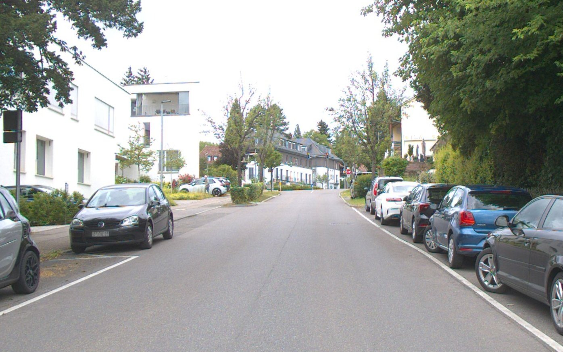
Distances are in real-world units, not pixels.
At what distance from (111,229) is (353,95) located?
26.0m

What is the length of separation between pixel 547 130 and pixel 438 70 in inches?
134

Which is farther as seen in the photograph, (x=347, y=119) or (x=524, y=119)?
(x=347, y=119)

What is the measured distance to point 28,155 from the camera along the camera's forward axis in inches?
1255

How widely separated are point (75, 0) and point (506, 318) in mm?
9897

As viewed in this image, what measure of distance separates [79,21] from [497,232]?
9503 millimetres

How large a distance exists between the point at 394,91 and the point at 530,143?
19.2 meters

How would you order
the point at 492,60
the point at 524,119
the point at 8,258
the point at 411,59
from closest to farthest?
the point at 8,258 → the point at 492,60 → the point at 524,119 → the point at 411,59

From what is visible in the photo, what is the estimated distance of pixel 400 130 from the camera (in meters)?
71.6

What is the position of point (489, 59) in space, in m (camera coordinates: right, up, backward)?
(4.91, 2.62, -15.04)

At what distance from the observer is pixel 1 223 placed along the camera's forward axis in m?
8.70

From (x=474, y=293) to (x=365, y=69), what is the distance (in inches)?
1219

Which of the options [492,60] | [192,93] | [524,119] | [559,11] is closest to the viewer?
[559,11]

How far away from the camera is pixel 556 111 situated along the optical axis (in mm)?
15632

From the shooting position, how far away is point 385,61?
38.9 m

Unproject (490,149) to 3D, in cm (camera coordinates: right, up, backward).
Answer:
(711, 87, -2176)

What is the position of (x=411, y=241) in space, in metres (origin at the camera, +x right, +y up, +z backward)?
(3.20, -1.54, -15.82)

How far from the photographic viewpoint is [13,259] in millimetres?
9073

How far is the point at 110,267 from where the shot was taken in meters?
11.9

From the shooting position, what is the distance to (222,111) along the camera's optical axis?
3863 centimetres

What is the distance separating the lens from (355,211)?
28785 millimetres

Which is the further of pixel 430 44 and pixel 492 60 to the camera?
pixel 492 60

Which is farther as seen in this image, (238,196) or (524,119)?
(238,196)
